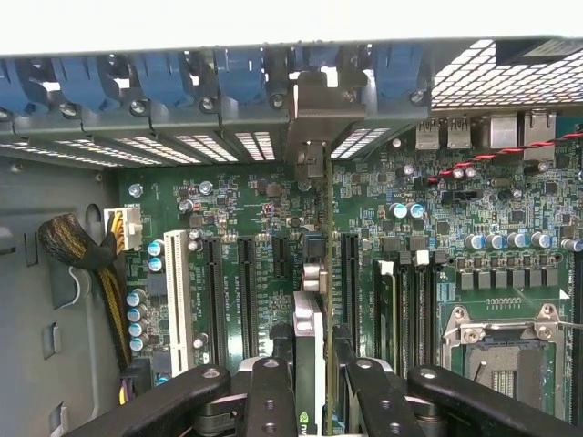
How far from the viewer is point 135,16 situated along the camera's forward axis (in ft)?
0.210

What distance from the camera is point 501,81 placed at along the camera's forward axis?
14.2 centimetres

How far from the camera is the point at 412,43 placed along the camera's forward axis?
0.067 meters

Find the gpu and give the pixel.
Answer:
(310, 313)

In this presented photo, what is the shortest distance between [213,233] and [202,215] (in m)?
0.013

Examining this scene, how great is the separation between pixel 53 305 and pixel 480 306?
236 millimetres

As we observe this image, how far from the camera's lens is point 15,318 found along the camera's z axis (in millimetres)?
141

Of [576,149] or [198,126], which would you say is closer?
[198,126]

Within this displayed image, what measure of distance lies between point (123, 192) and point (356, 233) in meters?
0.144

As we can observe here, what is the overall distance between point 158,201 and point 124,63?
0.127 meters

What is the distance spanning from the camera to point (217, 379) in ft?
0.317

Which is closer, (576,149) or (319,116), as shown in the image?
(319,116)

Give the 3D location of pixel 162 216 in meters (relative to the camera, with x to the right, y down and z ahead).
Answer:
(-0.078, -0.004, 0.218)

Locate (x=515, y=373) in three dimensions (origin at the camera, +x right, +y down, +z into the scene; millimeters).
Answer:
(142, 95, 224)

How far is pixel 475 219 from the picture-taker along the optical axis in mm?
219

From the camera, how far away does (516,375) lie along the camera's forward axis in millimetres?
224

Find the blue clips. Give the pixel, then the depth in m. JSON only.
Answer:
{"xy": [241, 78], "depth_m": 0.095}

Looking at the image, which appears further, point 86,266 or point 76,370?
point 76,370

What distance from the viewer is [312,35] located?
0.213 feet
